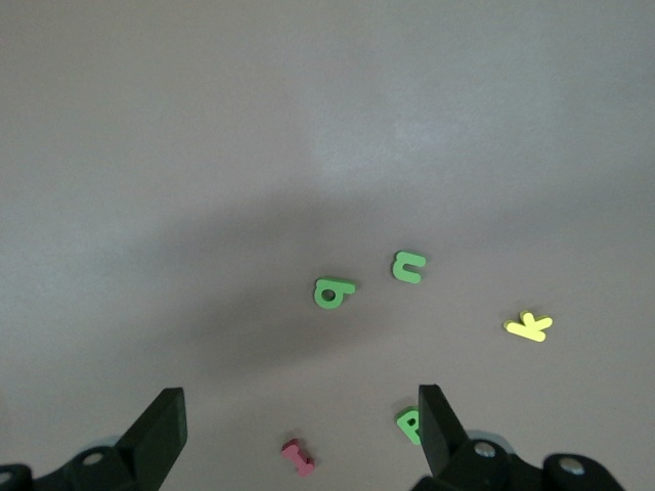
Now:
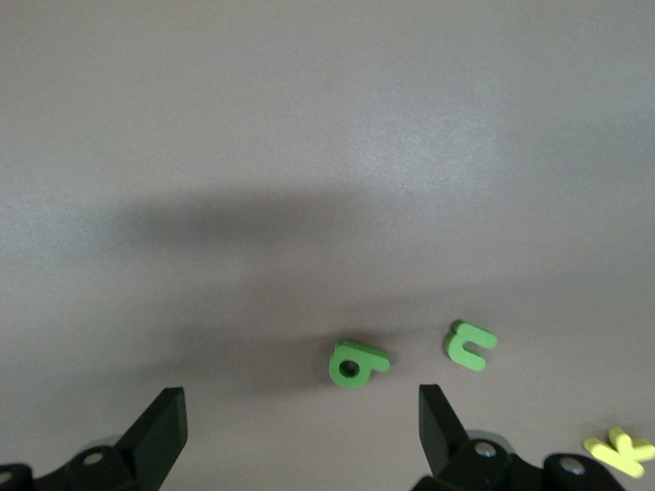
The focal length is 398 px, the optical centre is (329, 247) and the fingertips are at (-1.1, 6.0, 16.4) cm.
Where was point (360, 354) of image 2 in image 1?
[334, 284]
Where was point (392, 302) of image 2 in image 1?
[350, 245]
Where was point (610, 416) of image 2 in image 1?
[519, 303]
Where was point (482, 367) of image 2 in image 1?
[419, 280]
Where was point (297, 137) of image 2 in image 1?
[267, 145]
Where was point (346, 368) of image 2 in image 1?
[326, 295]
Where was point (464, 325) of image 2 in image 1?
[400, 253]
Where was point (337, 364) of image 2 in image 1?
[319, 293]
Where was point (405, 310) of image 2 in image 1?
[360, 249]
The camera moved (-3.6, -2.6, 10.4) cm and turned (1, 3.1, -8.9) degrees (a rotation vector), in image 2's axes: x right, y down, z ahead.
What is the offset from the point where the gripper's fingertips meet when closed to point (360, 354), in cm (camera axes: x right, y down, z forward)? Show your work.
Same point in image 1: (334, 284)
Lens distortion: small
With the camera's turn undone = (334, 284) rotated by (-1, -3.1, 8.9) degrees = (306, 290)
Shift in y = 290 - 354 = -64 px
Pixels from centre = 290 - 247 = 43 px
Depth = (focal length · move down - pixels from centre · move ahead) / shift = (398 · (-2.6) - 43 · 10.4) / (-64) = (-1034.8 - 447.2) / (-64) = -1482 / (-64) = 23.2 cm
Right of the camera = (x - centre x) · depth / focal length = (360 - 329) · 23.2 / 398 = 1.8 cm
Down from the camera = (y - centre y) · depth / focal length = (354 - 247) · 23.2 / 398 = 6.2 cm
From the fingertips = (right, down, depth) - fingertips = (1.8, 6.2, 23.2) - (-1.1, 6.0, 16.4) = (2.9, 0.2, 6.8) cm
Would closing now pinch that exact spot? no
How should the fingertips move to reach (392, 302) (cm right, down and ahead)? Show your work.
Same point in image 1: (350, 245)
Lens distortion: small
With the camera's turn undone = (350, 245) rotated by (-1, -3.1, 8.9) degrees = (328, 254)
Shift in x = 328 - 392 = -64 px
Pixels from centre = 328 - 329 = -1 px
Depth = (focal length · move right - pixels from centre · move ahead) / shift = (398 · (-3.6) - (-1) · 10.4) / (-64) = (-1432.8 - (-10.4)) / (-64) = -1422.4 / (-64) = 22.2 cm
Right of the camera = (x - centre x) · depth / focal length = (392 - 329) · 22.2 / 398 = 3.5 cm
Down from the camera = (y - centre y) · depth / focal length = (302 - 247) · 22.2 / 398 = 3.1 cm
From the fingertips = (right, down, depth) - fingertips = (3.5, 3.1, 22.2) - (-1.1, 6.0, 16.4) = (4.6, -2.9, 5.8) cm
Would closing now pinch that exact spot? no
